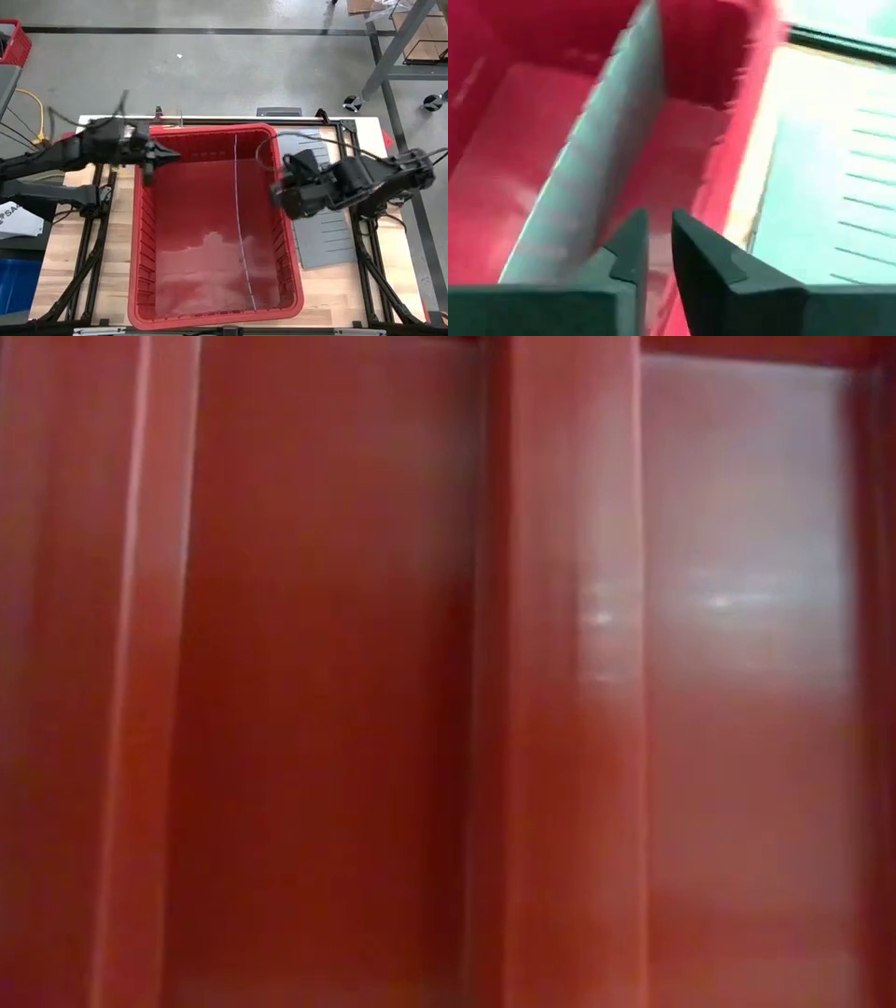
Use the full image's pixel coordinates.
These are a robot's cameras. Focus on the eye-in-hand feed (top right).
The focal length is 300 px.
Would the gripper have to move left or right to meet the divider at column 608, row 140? left
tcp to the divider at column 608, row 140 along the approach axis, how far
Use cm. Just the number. 19.7
